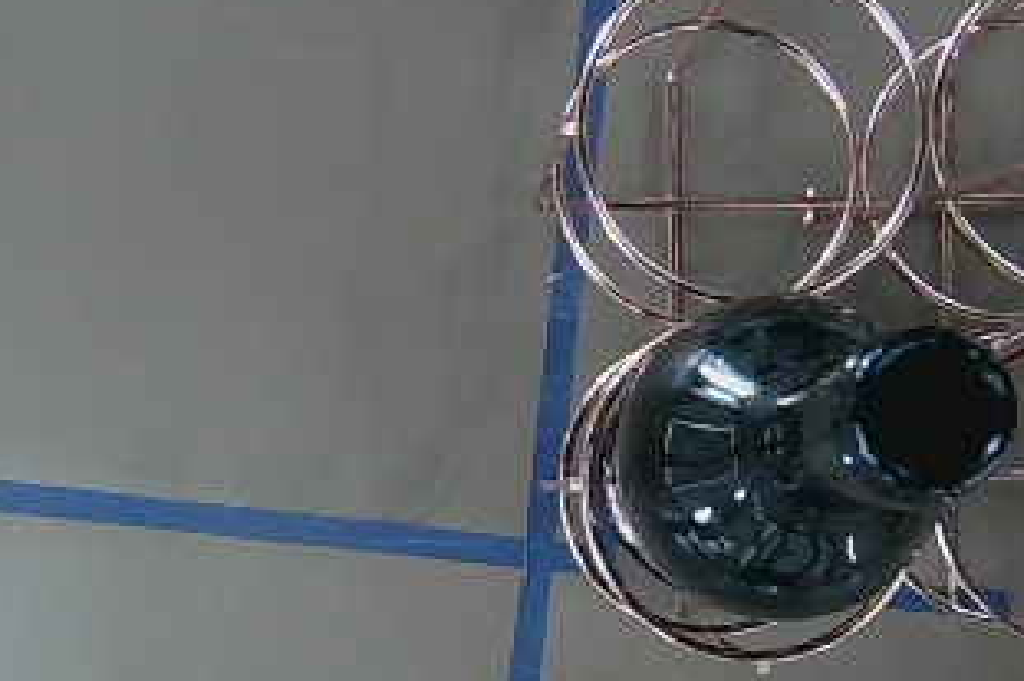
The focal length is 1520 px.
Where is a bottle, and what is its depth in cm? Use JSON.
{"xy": [808, 439], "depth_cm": 25.7}
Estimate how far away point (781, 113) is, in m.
0.48
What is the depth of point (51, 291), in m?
0.48
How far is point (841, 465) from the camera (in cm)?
23.7
